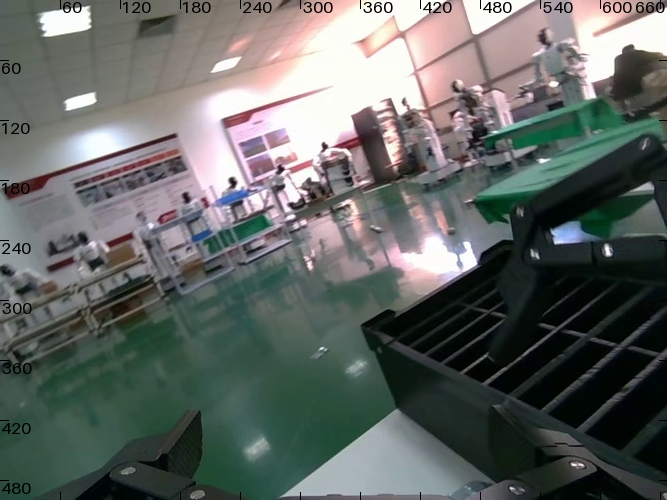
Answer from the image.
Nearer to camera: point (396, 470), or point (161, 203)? point (396, 470)
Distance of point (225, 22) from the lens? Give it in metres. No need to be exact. 6.2 metres
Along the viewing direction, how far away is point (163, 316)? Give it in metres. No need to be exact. 5.5 metres
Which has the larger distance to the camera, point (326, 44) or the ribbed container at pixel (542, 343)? point (326, 44)
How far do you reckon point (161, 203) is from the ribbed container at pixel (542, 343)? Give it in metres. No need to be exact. 7.9 metres
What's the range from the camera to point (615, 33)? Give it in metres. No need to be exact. 5.9 metres
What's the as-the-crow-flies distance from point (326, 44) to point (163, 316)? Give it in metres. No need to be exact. 6.6 metres
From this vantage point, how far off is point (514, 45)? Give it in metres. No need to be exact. 7.0 metres
